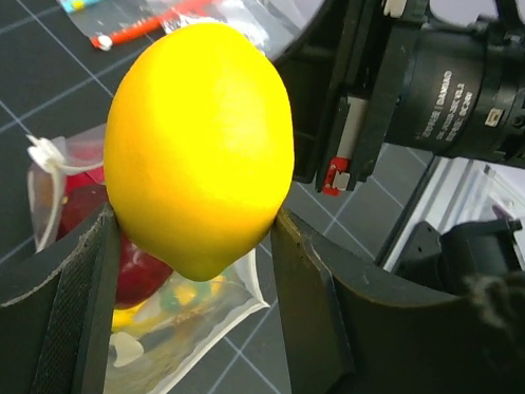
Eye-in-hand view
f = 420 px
Looking at the picture, what's the actual width of the yellow round fruit at (198, 155)? Answer in a sentence.
=> The real width of the yellow round fruit at (198, 155) is roughly 6.2cm.
Distance between the red fruit at (144, 274) and the yellow round fruit at (198, 155) please
Answer in a sentence.
=> Measured in 3D, the distance from the red fruit at (144, 274) to the yellow round fruit at (198, 155) is 16.7cm.
Need depth of the red fruit at (144, 274) from the camera. Answer in a sentence.
=> Relative to the camera, the red fruit at (144, 274) sits at a depth of 26.2cm.
What's the z-distance of the yellow round fruit at (198, 155) from the camera? Answer in a sentence.
=> The z-distance from the camera to the yellow round fruit at (198, 155) is 11.6cm.
